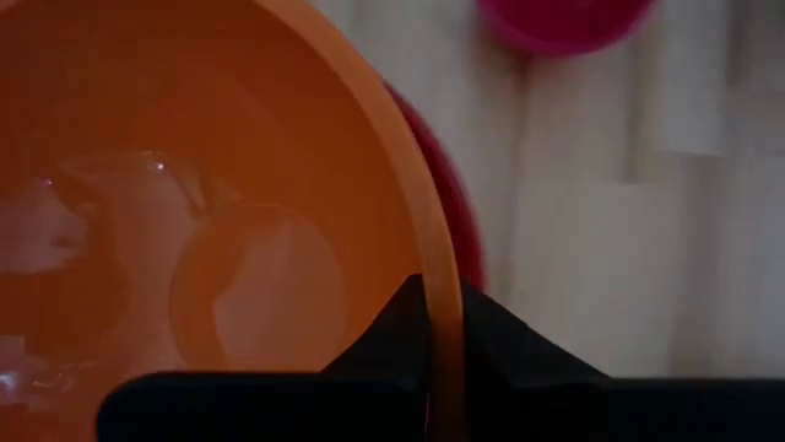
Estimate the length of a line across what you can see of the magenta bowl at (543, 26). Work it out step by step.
True size ~ 8.5 cm
Opposite edges: (491, 28), (634, 28)
Size in pixels = 634 - 491 = 143 px
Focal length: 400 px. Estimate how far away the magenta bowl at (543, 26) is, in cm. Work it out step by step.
Depth = focal length * true size / size in pixels = 400 * 8.5 / 143 = 23.8 cm
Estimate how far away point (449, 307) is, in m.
0.084
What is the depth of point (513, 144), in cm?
28.7
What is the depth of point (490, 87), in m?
0.292
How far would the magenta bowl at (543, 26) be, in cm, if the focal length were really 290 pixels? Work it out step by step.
Depth = focal length * true size / size in pixels = 290 * 8.5 / 143 = 17.2 cm
